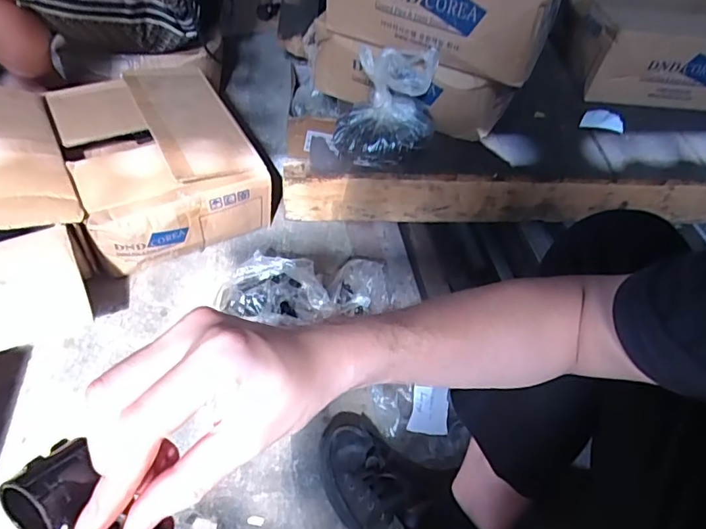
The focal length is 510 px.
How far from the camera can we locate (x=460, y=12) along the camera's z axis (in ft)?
2.355

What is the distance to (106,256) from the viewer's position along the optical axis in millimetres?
789

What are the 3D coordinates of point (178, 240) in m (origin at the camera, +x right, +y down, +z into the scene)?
(-0.270, -0.037, 0.803)

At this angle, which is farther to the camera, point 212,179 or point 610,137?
point 610,137

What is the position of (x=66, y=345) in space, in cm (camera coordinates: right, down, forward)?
(-41.0, 11.6, 74.7)

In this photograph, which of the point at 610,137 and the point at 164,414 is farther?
the point at 610,137

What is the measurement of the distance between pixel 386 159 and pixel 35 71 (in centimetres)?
75.8

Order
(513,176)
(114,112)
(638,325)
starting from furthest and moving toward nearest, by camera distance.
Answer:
(114,112)
(513,176)
(638,325)

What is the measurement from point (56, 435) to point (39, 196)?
32.5 cm

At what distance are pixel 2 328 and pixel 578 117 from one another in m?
0.999

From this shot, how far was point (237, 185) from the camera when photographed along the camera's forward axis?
795mm

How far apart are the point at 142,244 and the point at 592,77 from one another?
0.845 metres

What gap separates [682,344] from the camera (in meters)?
0.296

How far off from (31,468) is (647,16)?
4.359 ft

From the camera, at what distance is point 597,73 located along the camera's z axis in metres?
0.914

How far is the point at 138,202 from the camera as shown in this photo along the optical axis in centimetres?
75.6

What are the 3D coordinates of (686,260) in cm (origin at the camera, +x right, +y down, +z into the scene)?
(21.1, -0.3, 31.4)

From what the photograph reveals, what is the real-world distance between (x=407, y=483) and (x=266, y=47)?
119.2 centimetres

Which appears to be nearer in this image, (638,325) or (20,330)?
(638,325)

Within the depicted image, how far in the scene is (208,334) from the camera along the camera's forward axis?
0.224 meters

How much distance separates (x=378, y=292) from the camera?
0.811 metres

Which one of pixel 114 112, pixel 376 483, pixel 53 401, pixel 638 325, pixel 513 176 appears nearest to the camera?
pixel 638 325

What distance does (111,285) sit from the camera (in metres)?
0.811
